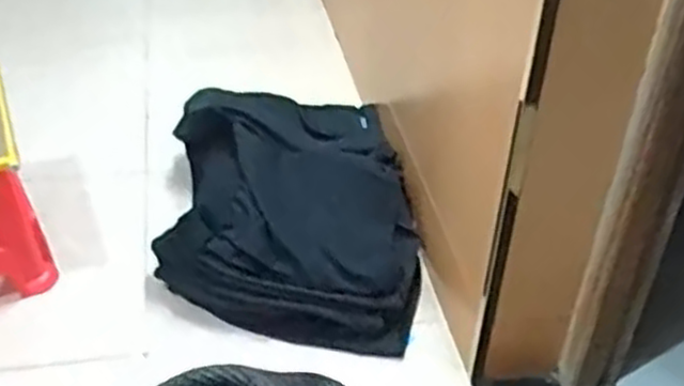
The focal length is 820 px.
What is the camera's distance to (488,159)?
141.9 cm

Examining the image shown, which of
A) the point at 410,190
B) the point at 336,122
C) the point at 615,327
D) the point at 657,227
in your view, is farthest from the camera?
the point at 336,122

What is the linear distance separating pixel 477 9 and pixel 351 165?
421 millimetres

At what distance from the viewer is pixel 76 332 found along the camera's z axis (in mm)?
1568

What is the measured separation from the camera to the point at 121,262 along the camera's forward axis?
5.369 ft

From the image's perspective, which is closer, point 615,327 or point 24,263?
point 615,327

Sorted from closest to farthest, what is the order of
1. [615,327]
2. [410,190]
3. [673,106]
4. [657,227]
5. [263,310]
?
1. [673,106]
2. [657,227]
3. [615,327]
4. [263,310]
5. [410,190]

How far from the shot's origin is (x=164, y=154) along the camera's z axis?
1.73m

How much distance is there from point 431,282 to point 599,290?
38.8cm

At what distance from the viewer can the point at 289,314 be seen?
1379mm

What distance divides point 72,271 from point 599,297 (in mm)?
986

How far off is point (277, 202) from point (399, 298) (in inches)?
11.27

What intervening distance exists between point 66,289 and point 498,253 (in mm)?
847

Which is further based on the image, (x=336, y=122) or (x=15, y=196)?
(x=336, y=122)

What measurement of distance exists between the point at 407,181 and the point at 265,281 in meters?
0.42

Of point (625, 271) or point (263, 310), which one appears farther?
point (263, 310)

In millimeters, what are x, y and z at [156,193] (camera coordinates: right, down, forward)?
(-383, 0, 1690)

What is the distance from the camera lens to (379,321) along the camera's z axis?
1389mm

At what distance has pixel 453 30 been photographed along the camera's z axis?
1.35 meters

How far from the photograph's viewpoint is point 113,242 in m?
1.65

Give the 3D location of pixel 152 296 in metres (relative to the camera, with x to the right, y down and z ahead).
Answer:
(-0.345, 0.189, 1.487)

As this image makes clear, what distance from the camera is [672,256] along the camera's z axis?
200.5 centimetres

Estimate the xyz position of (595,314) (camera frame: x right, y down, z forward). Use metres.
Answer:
(0.379, 0.182, 1.209)
